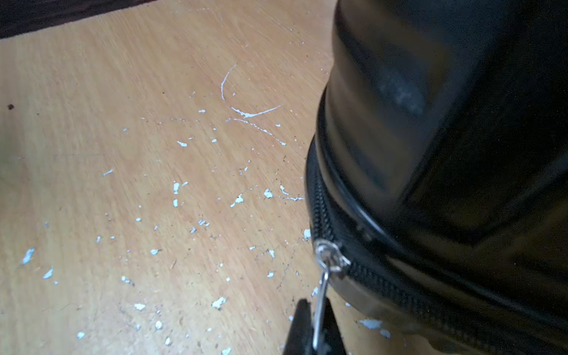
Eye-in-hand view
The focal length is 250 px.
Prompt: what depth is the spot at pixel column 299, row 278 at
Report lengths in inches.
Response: Close to 7.2 in.

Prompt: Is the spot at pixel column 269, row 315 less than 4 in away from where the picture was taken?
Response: no

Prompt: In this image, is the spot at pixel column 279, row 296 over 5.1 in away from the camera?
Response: yes

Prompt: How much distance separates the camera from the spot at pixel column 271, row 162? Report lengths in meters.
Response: 0.241 m from the camera.

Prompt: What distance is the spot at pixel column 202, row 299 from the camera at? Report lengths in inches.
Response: Depth: 7.1 in.

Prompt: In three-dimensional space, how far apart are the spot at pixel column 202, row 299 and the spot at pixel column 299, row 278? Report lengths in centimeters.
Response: 6.9 cm

